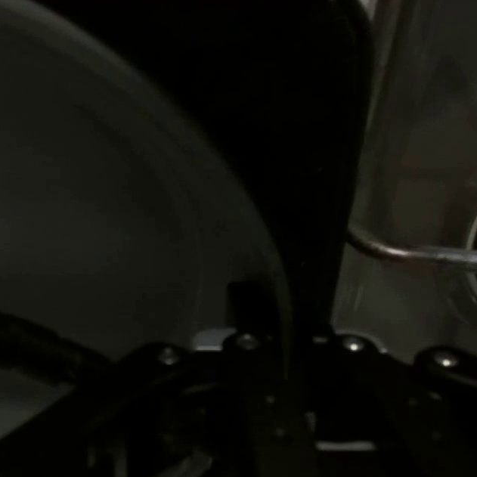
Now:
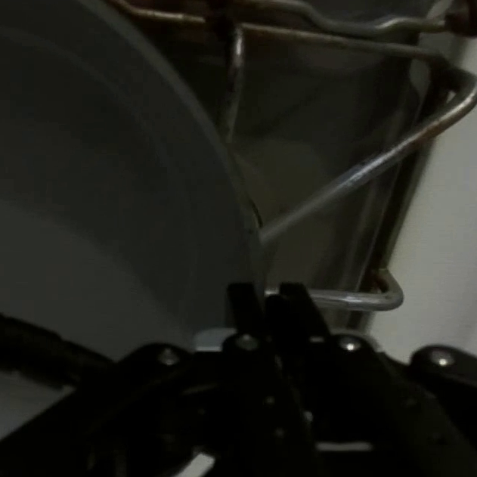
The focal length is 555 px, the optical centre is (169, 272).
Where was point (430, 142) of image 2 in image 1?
out of view
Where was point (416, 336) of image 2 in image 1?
out of view
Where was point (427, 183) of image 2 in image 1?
out of view
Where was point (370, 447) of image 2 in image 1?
on the gripper
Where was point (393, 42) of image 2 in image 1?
out of view
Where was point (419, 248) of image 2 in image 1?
out of view
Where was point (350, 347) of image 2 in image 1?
on the gripper
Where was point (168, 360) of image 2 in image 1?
on the gripper
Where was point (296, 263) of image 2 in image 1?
out of view
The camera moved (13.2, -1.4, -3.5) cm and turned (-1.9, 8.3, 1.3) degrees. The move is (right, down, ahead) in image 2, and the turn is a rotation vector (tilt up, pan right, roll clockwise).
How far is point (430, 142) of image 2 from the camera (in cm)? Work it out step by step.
Same point in image 1: out of view, so can't triangulate
Estimated depth ≈ 25.9 cm
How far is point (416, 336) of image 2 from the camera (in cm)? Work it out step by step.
Same point in image 1: out of view, so can't triangulate
Estimated depth ≈ 31.3 cm
